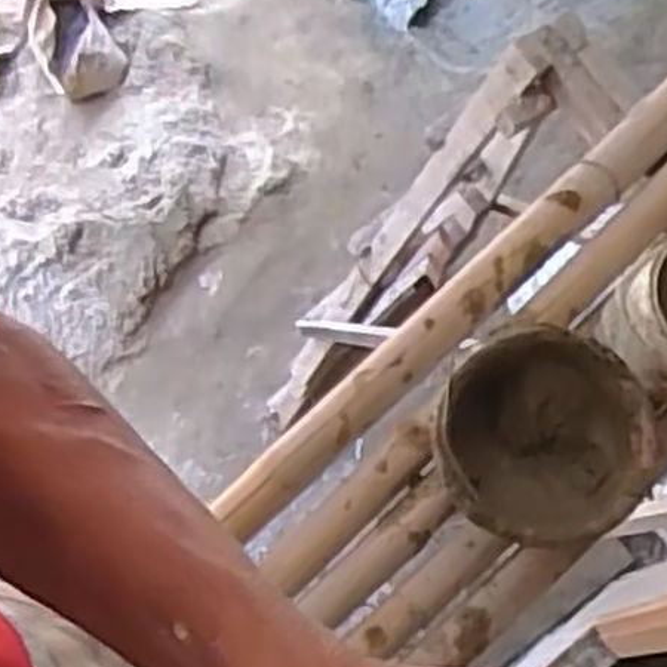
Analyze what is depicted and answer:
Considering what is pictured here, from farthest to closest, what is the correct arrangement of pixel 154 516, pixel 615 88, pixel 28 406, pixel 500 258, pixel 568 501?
1. pixel 615 88
2. pixel 500 258
3. pixel 568 501
4. pixel 28 406
5. pixel 154 516

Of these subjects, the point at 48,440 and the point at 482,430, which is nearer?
the point at 48,440

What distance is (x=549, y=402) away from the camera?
135.6 centimetres

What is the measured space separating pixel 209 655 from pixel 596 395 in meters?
1.112

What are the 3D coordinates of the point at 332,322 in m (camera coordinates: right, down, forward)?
(-0.003, -0.024, 2.605)

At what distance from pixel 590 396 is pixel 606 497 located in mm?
124

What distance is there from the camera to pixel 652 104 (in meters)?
1.647

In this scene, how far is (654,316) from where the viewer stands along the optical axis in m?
1.348

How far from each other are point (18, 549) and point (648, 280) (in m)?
1.131

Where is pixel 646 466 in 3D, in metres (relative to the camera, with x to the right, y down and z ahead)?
(0.365, 0.157, 1.300)

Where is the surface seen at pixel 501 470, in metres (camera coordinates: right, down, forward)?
(0.211, 0.173, 1.380)

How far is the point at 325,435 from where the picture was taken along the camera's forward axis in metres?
1.467

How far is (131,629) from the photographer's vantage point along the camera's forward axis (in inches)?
12.32

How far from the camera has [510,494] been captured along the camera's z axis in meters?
1.383

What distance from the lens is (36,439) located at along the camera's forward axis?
13.28 inches

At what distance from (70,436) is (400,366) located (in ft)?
3.678

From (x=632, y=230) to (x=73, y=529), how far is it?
1395mm

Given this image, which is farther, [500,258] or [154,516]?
[500,258]

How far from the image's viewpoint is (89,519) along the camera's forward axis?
31.5cm

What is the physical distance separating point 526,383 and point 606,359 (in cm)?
9.6

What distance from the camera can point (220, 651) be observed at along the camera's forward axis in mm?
286

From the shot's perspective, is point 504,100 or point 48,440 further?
point 504,100

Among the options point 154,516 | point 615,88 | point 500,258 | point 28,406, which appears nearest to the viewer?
point 154,516
